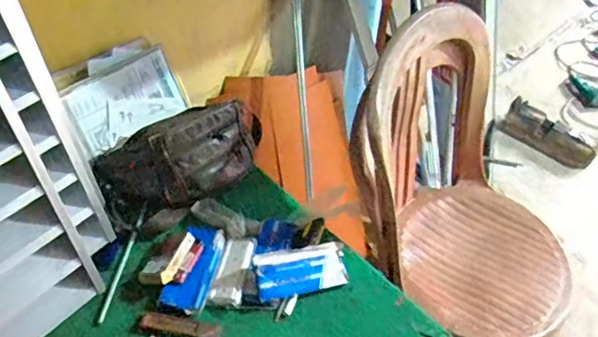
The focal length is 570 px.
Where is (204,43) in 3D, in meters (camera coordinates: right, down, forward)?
(-0.188, -0.248, 1.135)

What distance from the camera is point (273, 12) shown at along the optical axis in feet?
4.058

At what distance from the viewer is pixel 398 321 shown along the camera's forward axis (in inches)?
33.10

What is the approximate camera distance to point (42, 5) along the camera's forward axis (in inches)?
33.22

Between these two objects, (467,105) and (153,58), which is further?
(467,105)

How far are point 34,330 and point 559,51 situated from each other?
91.51 inches

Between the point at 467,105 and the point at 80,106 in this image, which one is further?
the point at 467,105

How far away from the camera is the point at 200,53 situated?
3.731 feet

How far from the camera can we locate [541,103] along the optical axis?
7.828ft

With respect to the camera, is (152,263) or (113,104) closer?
(152,263)

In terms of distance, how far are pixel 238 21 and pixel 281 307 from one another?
2.043 ft

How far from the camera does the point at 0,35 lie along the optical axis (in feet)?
2.106

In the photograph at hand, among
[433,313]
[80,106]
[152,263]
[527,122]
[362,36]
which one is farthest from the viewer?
[527,122]

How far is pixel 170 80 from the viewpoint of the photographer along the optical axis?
3.388 feet

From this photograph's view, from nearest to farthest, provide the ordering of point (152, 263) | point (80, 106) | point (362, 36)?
point (152, 263), point (80, 106), point (362, 36)

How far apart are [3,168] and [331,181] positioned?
3.072ft

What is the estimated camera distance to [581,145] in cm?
199.1

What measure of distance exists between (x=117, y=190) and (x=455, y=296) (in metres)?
0.649

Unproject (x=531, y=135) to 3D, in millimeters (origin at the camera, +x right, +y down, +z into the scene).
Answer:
(831, -117, 2030)

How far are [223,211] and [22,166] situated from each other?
34.1 centimetres

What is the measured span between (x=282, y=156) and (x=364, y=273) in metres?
0.519

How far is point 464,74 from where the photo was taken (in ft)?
3.611

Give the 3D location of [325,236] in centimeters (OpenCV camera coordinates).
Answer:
(4.4, 11.1, 92.6)
